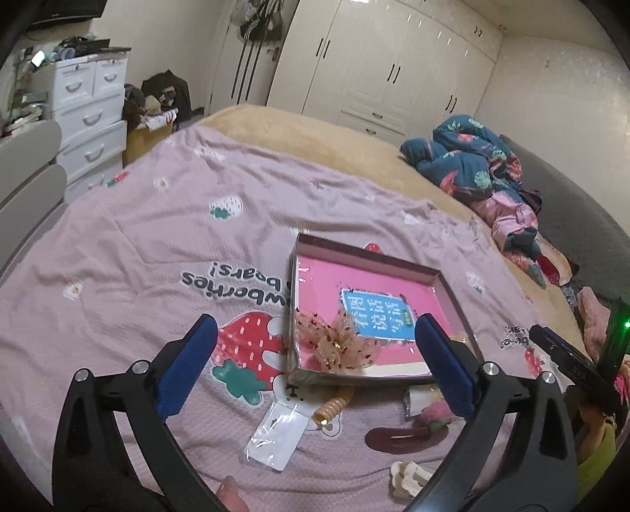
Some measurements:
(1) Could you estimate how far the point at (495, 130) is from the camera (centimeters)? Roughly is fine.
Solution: It's 189 centimeters away.
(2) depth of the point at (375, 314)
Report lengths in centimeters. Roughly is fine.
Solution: Maybe 34 centimeters.
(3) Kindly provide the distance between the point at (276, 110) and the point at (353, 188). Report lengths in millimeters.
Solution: I'd say 1124 millimeters.
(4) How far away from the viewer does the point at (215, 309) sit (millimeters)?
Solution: Close to 276 millimeters.
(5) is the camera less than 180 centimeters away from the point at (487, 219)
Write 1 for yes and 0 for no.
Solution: 1
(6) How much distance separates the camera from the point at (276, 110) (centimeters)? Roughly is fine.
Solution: 140 centimeters, roughly.
